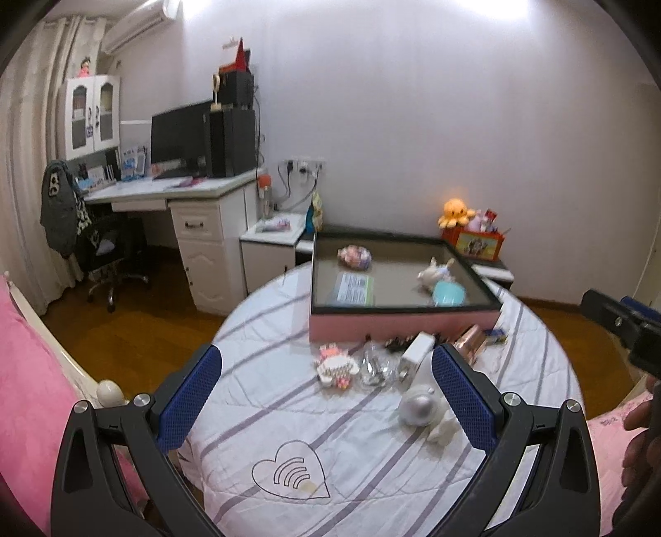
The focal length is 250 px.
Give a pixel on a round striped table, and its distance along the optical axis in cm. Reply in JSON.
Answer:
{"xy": [289, 413], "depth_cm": 23.0}

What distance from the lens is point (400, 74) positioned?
102.3 centimetres

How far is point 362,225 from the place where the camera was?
1.507 meters

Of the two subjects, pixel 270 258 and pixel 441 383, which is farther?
pixel 270 258

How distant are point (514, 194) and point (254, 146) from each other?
1.598 m

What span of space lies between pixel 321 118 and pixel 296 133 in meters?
0.166

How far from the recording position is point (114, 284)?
4.534 feet

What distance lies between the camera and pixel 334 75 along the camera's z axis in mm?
1088

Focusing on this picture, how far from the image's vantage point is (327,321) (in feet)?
1.007

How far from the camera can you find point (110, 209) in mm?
1151

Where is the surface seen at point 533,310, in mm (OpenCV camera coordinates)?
(1617, 297, 1460)

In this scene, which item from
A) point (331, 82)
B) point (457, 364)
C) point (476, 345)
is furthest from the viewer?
point (331, 82)

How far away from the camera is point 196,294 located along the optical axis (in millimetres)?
1323

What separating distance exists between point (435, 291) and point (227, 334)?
311 millimetres

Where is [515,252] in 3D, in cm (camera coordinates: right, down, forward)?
(129.5, -13.2, 137.0)

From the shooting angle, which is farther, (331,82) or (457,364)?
(331,82)

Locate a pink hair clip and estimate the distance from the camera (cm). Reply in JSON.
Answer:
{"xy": [336, 368], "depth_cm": 25.9}

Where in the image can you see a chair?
(103,252)

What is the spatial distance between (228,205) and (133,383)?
100.6 cm

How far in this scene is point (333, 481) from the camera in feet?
0.552
